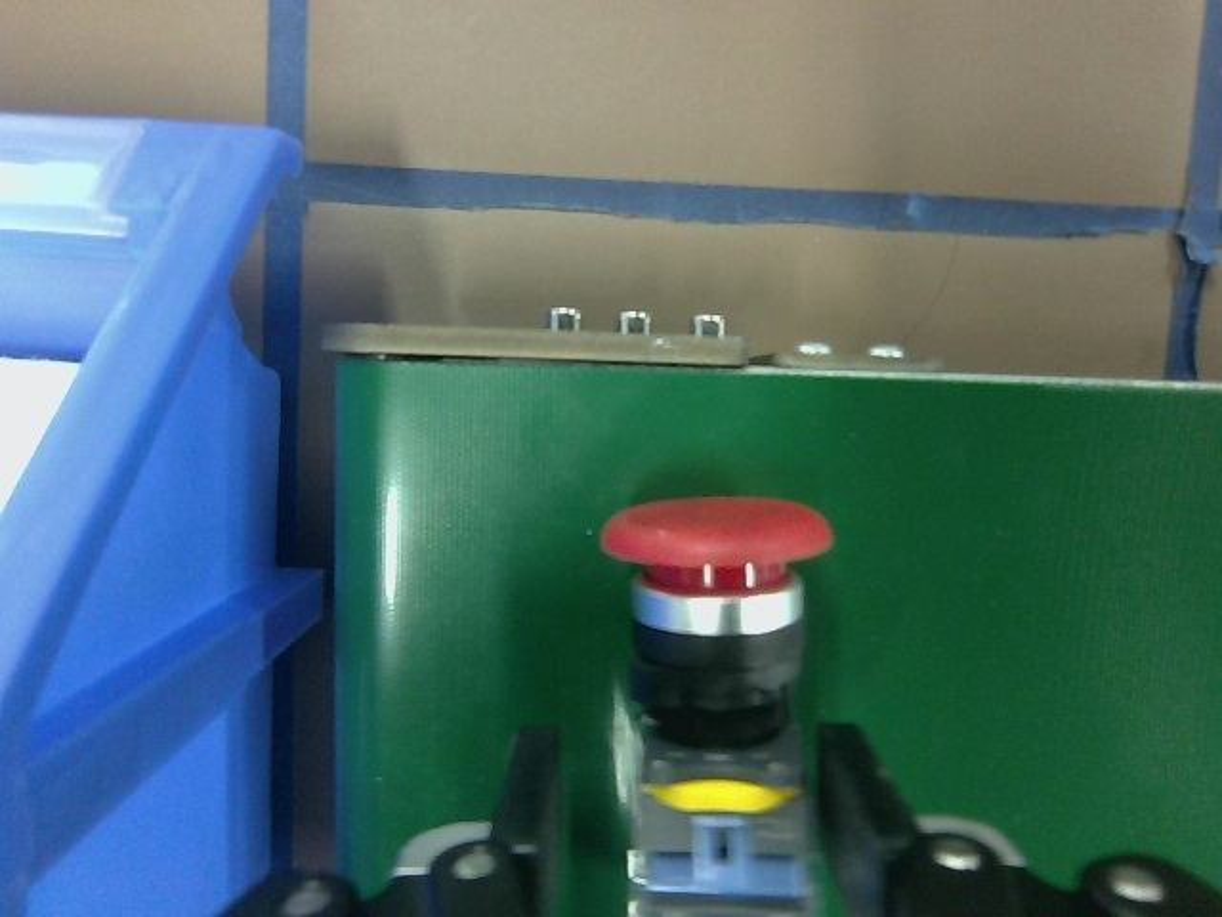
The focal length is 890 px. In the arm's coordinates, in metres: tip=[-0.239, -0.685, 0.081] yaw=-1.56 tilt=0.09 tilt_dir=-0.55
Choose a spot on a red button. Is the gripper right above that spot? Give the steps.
Red button: at (718, 535)
Going straight down, the gripper lands at: (684, 779)
Gap right in the image ≈ 0.004 m
Gap up in the image ≈ 0.046 m
Image right, in the arm's axes = (cos(yaw), sin(yaw)) = (cos(-1.56), sin(-1.56)) = (0.011, -1.000)
Image up, in the arm's axes = (-sin(yaw), cos(yaw)) = (1.000, 0.011)
Move = gap right * image right + gap up * image up = 0.004 * (0.011, -1.000) + 0.046 * (1.000, 0.011) = (0.046, -0.003) m
Goal = tip + move = (-0.239, -0.685) + (0.046, -0.003) = (-0.193, -0.688) m
Distance to move = sqrt(0.046^2 + (-0.003)^2) = 0.046 m
Lined up (within 0.02 m)? 0.046 >= 0.02, so no
